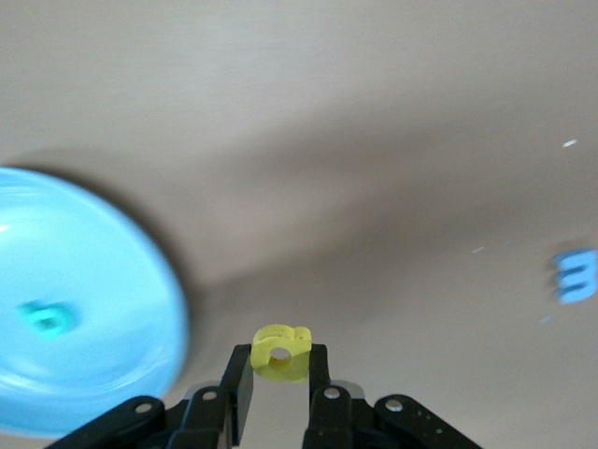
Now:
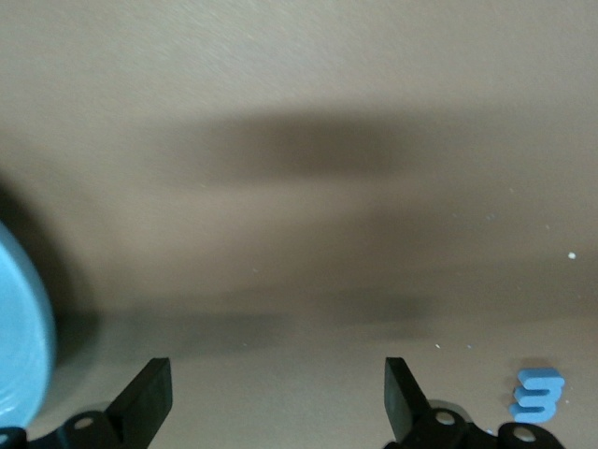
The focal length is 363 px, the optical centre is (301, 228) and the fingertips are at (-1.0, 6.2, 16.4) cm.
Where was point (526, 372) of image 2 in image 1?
[561, 253]
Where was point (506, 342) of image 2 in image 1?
[536, 230]
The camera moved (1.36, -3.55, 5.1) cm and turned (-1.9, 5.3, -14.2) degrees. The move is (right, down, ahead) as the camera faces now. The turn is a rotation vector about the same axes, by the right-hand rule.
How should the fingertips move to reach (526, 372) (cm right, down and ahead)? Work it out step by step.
In image 1: (561, 253)
Lens distortion: small
Without the rotation = (561, 253) rotated by (1.9, -5.3, 14.2) degrees = (501, 295)
Shift in y = 295 − 372 = -77 px
Pixels from centre = 295 − 228 = 67 px
Depth = (focal length × move down − pixels from centre × move ahead) ÷ shift = (363 × (-3.55) − 67 × 5.1) ÷ (-77) = (-1288.65 − 341.7) ÷ (-77) = -1630.35 ÷ (-77) = 21.2 cm
Right of the camera = (x − centre x) × depth ÷ focal length = (526 − 301) × 21.2 ÷ 363 = 13.1 cm
Down from the camera = (y − centre y) × depth ÷ focal length = (372 − 228) × 21.2 ÷ 363 = 8.4 cm
From the fingertips = (right, down, depth) − fingertips = (13.1, 8.4, 21.2) − (-1.0, 6.2, 16.4) = (14.1, 2.2, 4.8) cm
Would closing now pinch that exact spot? no
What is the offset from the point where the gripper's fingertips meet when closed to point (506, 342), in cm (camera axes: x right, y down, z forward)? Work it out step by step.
In image 1: (536, 230)
Lens distortion: small
Without the rotation = (536, 230) rotated by (1.9, -5.3, 14.2) degrees = (485, 269)
Shift in y = 269 − 342 = -73 px
Pixels from centre = 269 − 228 = 41 px
Depth = (focal length × move down − pixels from centre × move ahead) ÷ shift = (363 × (-3.55) − 41 × 5.1) ÷ (-73) = (-1288.65 − 209.1) ÷ (-73) = -1497.75 ÷ (-73) = 20.5 cm
Right of the camera = (x − centre x) × depth ÷ focal length = (506 − 301) × 20.5 ÷ 363 = 11.6 cm
Down from the camera = (y − centre y) × depth ÷ focal length = (342 − 228) × 20.5 ÷ 363 = 6.4 cm
From the fingertips = (right, down, depth) − fingertips = (11.6, 6.4, 20.5) − (-1.0, 6.2, 16.4) = (12.6, 0.2, 4.1) cm
Would closing now pinch that exact spot? no
